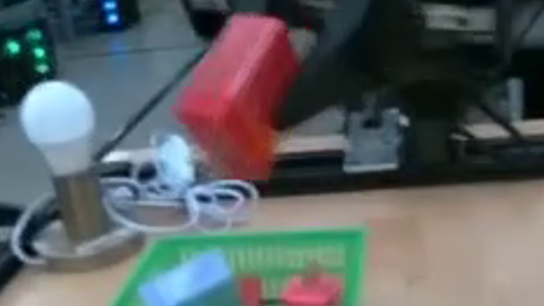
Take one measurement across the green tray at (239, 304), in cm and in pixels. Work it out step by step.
Physical size ≈ 15.3 cm
Endpoints: (113, 304), (356, 304)
Size in the image = 356 − 113 = 243 px
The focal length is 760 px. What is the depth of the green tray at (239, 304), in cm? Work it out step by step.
Depth = focal length × physical size ÷ size in the image = 760 × 15.3 ÷ 243 = 47.9 cm
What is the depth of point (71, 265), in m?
0.64
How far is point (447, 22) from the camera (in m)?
0.36
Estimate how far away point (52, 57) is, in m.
4.94
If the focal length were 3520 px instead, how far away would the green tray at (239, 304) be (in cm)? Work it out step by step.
Depth = focal length × physical size ÷ size in the image = 3520 × 15.3 ÷ 243 = 221.6 cm
